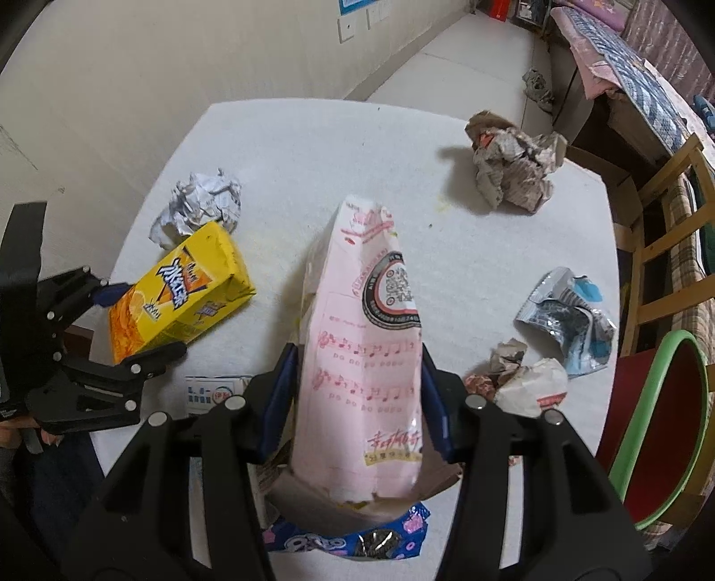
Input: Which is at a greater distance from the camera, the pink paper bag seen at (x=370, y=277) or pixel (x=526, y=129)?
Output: Pixel (x=526, y=129)
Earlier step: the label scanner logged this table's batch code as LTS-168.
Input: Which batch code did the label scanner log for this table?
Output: LTS-168
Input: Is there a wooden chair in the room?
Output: Yes, part of a wooden chair can be seen on the right side.
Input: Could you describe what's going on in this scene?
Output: Black gripper jaws are over a white table, around a pink printed paper package. Several crumpled papers and wrappers and a yellow package are scattered on the table, with another black gripper at the left. A chair, a green-rimmed container and some bedding are visible at the right.
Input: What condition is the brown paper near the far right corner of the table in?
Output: Crumpled into a ball
